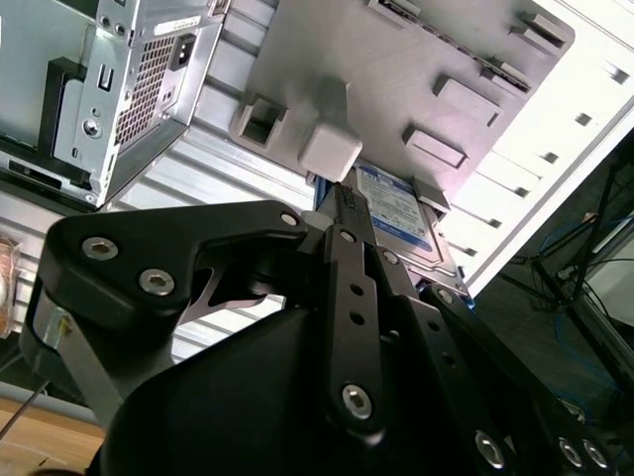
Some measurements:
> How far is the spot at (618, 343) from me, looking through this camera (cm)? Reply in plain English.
The spot at (618, 343) lies at roughly 106.8 cm from the camera.
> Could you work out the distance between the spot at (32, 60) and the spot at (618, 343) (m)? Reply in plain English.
The distance of the spot at (32, 60) from the spot at (618, 343) is about 1.366 m.
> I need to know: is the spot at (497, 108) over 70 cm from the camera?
nope
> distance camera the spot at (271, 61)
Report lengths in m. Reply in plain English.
The estimated depth of the spot at (271, 61) from the camera is 0.322 m.
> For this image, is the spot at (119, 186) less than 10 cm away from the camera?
nope
